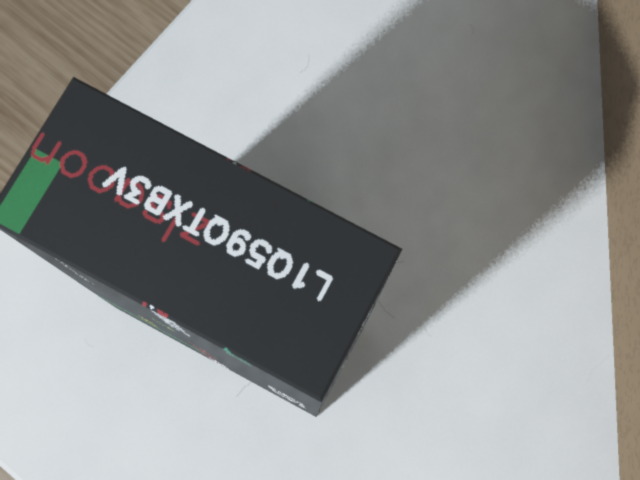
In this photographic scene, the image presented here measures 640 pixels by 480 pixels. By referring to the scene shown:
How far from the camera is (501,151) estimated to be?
375mm

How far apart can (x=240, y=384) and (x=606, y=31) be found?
19.7cm

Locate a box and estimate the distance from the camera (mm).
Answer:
(196, 244), 213 mm

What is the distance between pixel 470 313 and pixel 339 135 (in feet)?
0.282

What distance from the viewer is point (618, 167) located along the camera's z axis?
0.358 meters

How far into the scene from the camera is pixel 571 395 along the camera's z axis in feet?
1.169

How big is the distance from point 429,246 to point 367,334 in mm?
42

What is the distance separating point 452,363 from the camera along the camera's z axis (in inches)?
14.10

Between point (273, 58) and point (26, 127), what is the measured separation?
3.123 feet

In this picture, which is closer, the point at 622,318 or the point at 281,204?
the point at 281,204

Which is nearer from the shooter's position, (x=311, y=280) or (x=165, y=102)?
(x=311, y=280)

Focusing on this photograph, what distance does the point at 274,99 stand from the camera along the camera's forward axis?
379 mm

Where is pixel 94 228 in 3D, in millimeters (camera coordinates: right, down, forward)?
(-50, -3, 213)

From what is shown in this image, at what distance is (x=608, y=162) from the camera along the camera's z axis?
37.0 centimetres

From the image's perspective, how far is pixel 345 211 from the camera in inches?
14.55

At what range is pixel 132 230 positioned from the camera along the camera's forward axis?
0.213 m

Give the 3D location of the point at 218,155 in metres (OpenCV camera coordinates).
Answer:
(-0.023, -0.019, 0.217)
